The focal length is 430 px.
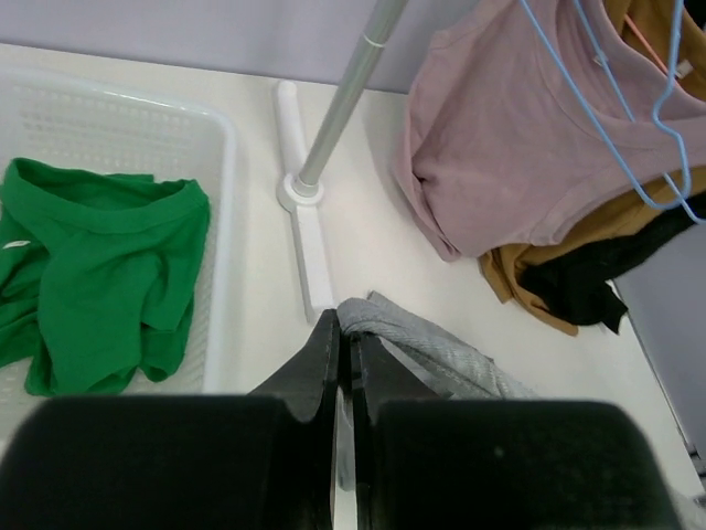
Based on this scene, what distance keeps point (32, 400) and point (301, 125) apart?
0.46 metres

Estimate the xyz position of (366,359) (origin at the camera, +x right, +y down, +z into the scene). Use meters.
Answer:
(0.003, 0.021, 0.101)

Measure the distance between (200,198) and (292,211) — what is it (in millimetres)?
143

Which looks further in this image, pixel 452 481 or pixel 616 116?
pixel 616 116

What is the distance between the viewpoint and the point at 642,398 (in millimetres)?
655

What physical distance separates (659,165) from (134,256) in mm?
502

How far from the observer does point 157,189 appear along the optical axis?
1.502ft

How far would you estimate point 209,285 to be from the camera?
0.41 metres

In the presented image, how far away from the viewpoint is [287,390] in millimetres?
83

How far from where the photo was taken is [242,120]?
60.8 centimetres

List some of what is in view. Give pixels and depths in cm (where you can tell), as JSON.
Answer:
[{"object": "green garment", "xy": [99, 254], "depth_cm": 38.5}, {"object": "strap", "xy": [425, 351]}, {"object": "white basket", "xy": [226, 133], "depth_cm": 46.3}]

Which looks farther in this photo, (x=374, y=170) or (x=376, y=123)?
(x=376, y=123)

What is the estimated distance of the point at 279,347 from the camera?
0.49 meters

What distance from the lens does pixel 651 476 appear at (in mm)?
32

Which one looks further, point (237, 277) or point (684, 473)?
point (684, 473)

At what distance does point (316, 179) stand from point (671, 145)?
371 mm

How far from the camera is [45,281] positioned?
365 mm

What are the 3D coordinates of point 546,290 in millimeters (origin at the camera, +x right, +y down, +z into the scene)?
(273, 31, 609)
